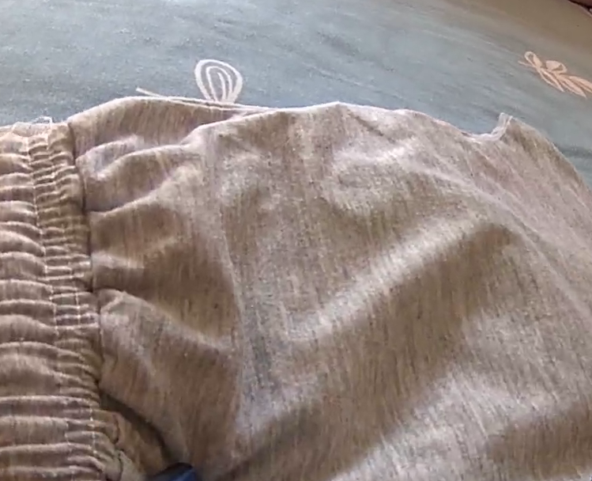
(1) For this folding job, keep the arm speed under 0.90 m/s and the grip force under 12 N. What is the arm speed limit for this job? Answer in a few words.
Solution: 0.90 m/s
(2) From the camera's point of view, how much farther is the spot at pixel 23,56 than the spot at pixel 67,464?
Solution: ~16.8 centimeters
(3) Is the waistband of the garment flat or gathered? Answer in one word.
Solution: Gathered
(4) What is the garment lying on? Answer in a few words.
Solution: Bluish fabric with pale leaf-like designs
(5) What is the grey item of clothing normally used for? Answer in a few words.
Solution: Wearing on the lower body
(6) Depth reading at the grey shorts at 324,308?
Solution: ~17.4 centimeters
